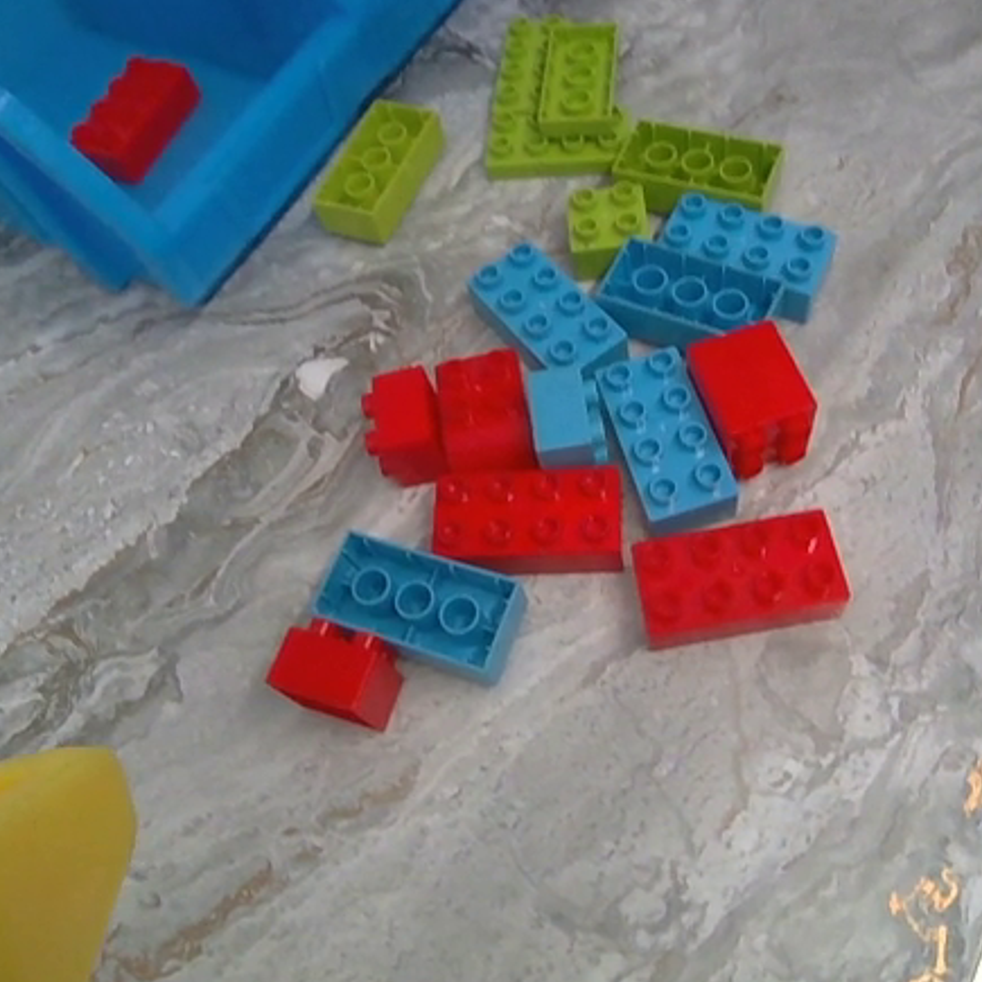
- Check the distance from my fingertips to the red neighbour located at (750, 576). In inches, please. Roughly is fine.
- Approx. 8 in
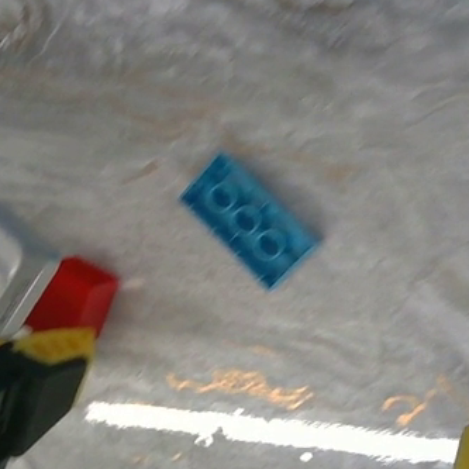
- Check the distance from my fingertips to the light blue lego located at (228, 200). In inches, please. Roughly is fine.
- Approx. 7 in
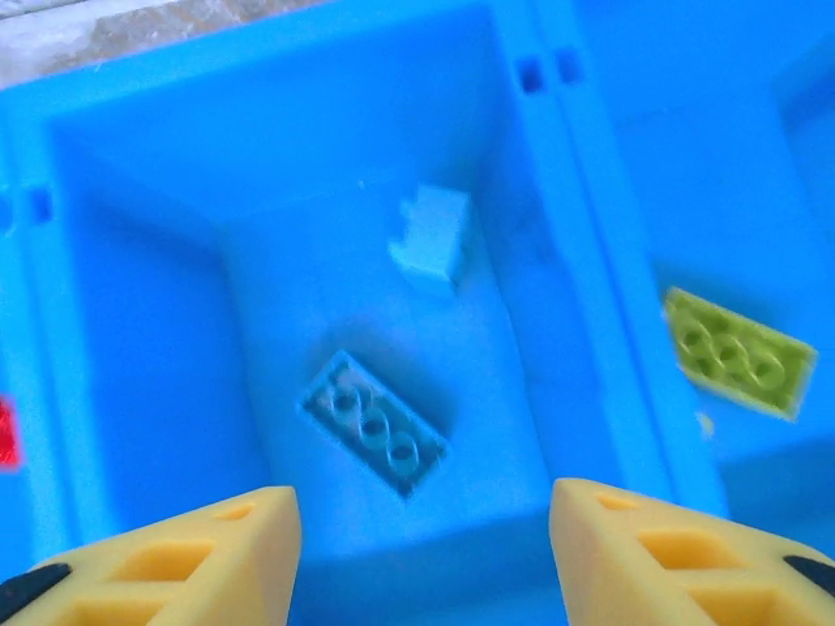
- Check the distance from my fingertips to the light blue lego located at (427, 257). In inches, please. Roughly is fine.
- Approx. 4 in
